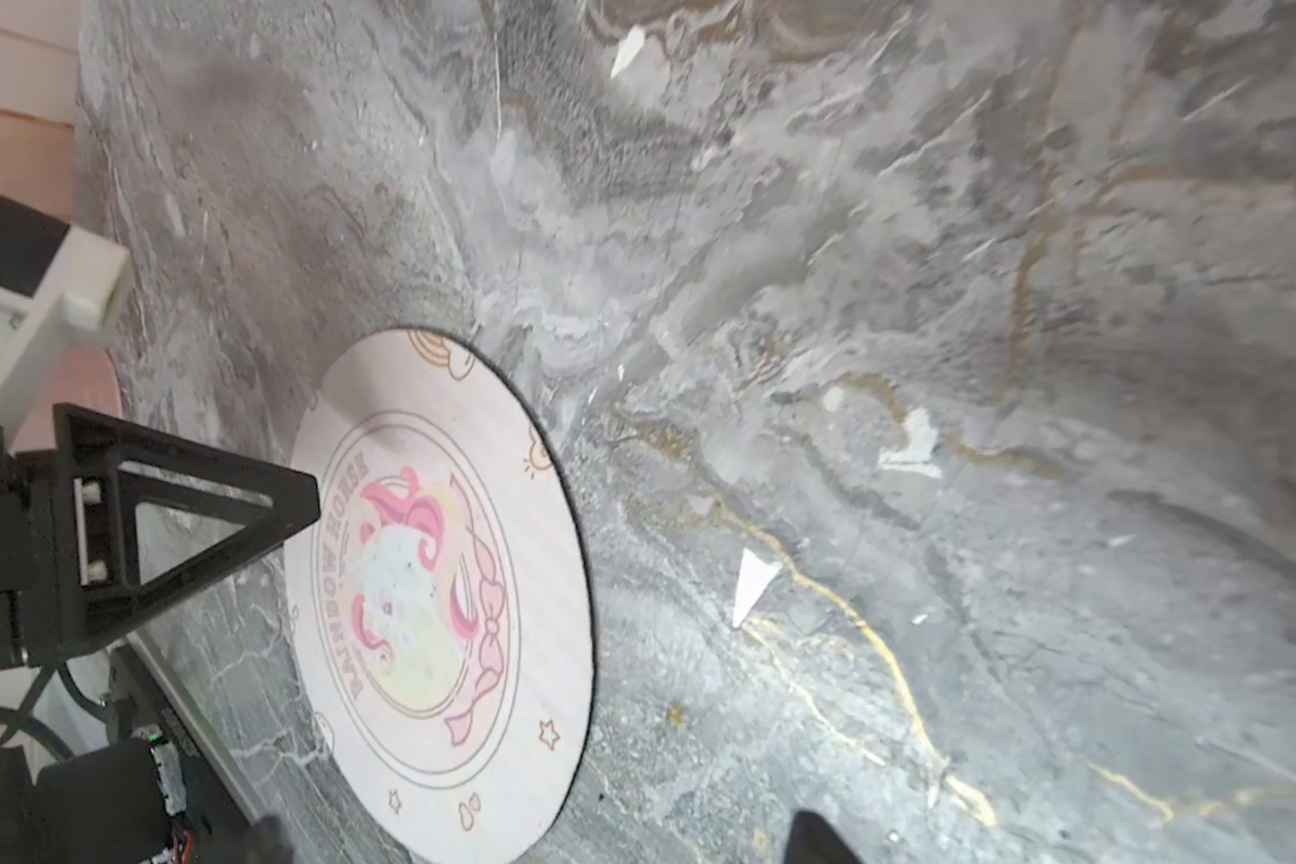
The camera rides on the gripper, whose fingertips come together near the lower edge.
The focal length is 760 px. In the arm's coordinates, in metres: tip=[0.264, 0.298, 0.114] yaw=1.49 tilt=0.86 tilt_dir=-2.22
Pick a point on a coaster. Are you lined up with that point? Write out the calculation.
Coaster: pixel (439, 568)
Where the gripper would land if lowered straight down: (876, 662)
Offset right in the picture ≈ -0.154 m
Offset up in the picture ≈ -0.005 m (measured parallel to the ground, though from here the point appears above the landing spot)
Picture right, in the arm's axes = (cos(yaw), sin(yaw)) = (cos(1.49), sin(1.49)) = (0.081, 0.997)
Picture up, in the arm's axes = (-sin(yaw), cos(yaw)) = (-0.997, 0.081)
Move = offset right × picture right + offset up × picture up = -0.154 × (0.081, 0.997) + (-0.005) × (-0.997, 0.081) = (-0.007, -0.154) m
New position = tip + move = (0.264, 0.298) + (-0.007, -0.154) = (0.257, 0.144) m
Distance to move = √((-0.007)² + (-0.154)²) = 0.154 m
Lined up (within 0.02 m)? 0.154 ≥ 0.02, so no
